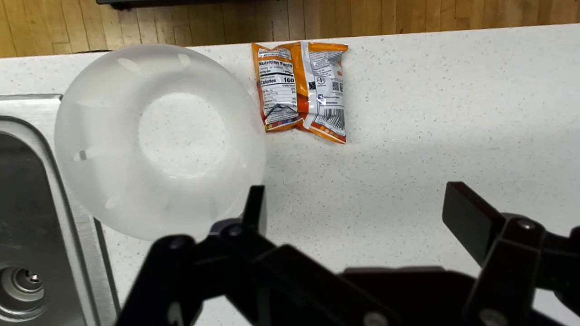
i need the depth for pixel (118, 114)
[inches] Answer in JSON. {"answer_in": 15.0}
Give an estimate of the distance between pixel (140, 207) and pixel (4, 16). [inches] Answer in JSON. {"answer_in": 45.7}
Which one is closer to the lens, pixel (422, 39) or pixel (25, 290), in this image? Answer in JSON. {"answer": "pixel (422, 39)"}
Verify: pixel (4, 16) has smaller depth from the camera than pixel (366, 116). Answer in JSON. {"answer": false}
